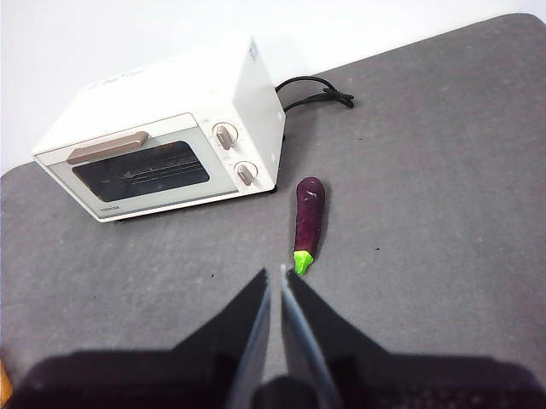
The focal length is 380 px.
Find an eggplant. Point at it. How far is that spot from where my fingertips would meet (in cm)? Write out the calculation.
Where the fingertips would meet: pixel (279, 277), depth ≈ 13.4 cm
Eggplant: pixel (310, 191), depth ≈ 57.3 cm
Ahead = object depth - fingertip depth = 57.3 - 13.4 = 43.9 cm
Right of the fingertips ≈ 4.5 cm
Down from the fingertips ≈ -4.3 cm
Distance = √(ahead² + right² + down²) = √(43.9² + 4.5² + (-4.3)²) = 44.3 cm
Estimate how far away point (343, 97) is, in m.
0.740
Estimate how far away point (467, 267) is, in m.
0.455
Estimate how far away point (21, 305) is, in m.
0.681
